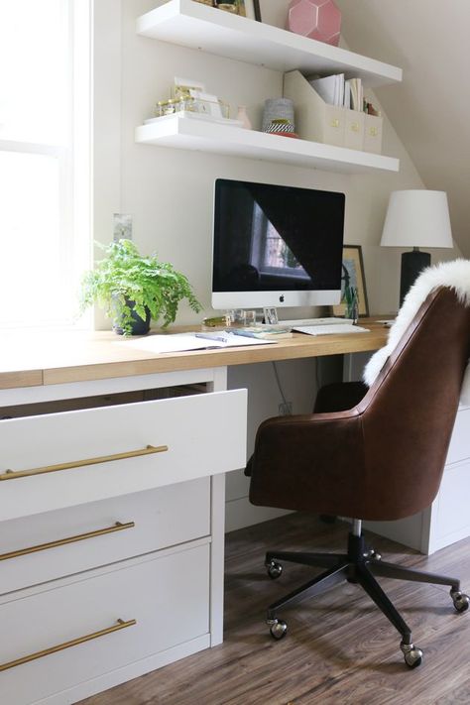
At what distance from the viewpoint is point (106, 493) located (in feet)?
4.71

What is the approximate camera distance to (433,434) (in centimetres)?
179

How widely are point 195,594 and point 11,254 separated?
1.11 metres

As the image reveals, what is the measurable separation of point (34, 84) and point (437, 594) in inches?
76.9

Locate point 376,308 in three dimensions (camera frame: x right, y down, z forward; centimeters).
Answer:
(62, -19, 307)

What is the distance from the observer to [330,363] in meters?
2.89

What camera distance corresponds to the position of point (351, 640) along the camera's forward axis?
188 centimetres

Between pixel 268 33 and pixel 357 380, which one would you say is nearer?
pixel 268 33

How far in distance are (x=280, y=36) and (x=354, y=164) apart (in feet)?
1.74

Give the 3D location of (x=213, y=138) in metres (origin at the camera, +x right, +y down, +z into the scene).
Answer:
(-0.06, -0.63, 2.05)

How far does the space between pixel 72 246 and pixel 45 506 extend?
1029mm

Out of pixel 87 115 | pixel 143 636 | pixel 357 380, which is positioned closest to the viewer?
pixel 143 636

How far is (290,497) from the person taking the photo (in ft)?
6.04

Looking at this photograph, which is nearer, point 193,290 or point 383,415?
point 383,415

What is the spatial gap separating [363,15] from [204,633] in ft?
7.41

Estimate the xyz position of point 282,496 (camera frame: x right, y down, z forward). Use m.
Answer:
(0.12, 0.38, 1.85)

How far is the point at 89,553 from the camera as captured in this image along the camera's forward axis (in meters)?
1.57

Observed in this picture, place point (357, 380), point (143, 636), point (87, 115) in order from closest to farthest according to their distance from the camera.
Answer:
point (143, 636) → point (87, 115) → point (357, 380)

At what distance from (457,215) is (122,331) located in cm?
192

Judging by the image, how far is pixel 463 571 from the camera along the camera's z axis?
229cm

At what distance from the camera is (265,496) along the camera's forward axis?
186cm

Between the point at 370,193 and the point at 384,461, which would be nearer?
the point at 384,461

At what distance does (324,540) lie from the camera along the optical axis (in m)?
2.52
